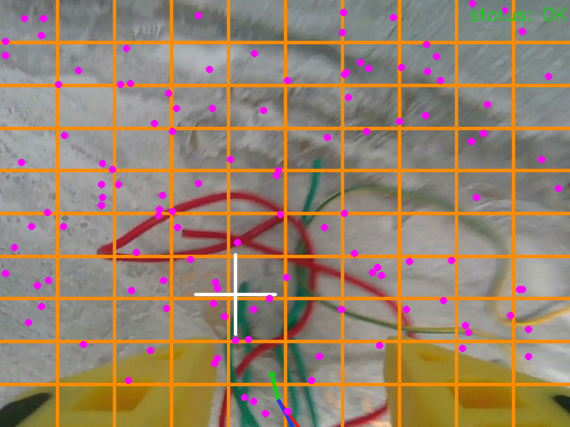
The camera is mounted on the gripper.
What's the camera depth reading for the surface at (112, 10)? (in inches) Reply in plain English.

Estimated at 6.6 inches.

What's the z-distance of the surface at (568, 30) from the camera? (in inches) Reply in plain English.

I'd estimate 6.7 inches.

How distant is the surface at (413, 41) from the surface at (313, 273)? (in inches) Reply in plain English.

Looks like 4.4 inches.

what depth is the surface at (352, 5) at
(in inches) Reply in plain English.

I'd say 6.7 inches.

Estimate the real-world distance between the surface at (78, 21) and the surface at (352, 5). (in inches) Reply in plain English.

Best guess: 4.8 inches.

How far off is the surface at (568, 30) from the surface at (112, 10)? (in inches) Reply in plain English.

Looks like 8.1 inches.

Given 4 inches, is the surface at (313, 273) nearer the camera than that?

No

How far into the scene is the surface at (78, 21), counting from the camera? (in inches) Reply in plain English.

The depth is 6.6 inches.

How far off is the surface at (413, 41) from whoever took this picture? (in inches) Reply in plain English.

It's 6.6 inches away.

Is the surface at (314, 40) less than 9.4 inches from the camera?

Yes

